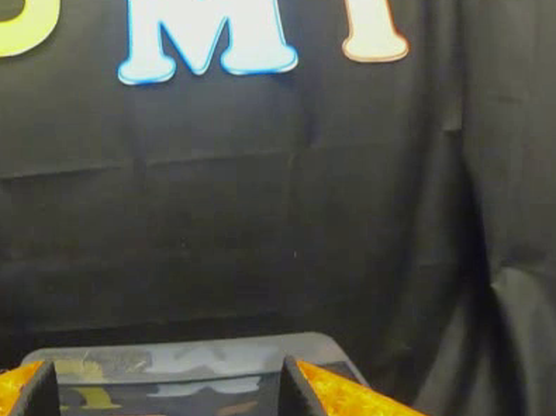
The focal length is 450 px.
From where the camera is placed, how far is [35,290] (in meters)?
0.643

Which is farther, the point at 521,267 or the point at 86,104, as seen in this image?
the point at 521,267

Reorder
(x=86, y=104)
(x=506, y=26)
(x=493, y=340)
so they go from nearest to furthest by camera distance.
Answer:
(x=86, y=104)
(x=506, y=26)
(x=493, y=340)

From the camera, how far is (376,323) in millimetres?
836

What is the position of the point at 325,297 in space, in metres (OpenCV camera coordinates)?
(0.089, 0.180, 0.788)

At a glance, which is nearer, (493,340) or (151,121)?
(151,121)

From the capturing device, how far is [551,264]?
68.1 cm

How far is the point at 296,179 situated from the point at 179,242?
8.53 inches

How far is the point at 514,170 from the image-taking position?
74.5cm

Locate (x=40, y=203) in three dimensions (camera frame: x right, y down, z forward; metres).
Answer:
(-0.357, -0.005, 0.619)

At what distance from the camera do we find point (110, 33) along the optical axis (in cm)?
59.7

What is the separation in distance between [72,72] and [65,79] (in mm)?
16

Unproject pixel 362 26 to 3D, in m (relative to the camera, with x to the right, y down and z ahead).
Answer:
(0.155, -0.342, 0.695)

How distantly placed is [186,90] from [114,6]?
0.191m

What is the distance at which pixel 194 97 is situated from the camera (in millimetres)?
652

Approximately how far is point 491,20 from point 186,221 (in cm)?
71.2

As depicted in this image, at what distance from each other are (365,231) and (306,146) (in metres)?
0.200

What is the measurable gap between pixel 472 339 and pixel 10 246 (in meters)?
0.914

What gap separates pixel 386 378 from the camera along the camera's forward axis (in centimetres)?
88.1

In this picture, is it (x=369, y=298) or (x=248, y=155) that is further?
(x=369, y=298)

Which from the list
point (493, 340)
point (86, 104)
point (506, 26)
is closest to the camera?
point (86, 104)

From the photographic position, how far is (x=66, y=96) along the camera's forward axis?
1.962 feet

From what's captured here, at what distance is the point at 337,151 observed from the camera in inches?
28.83
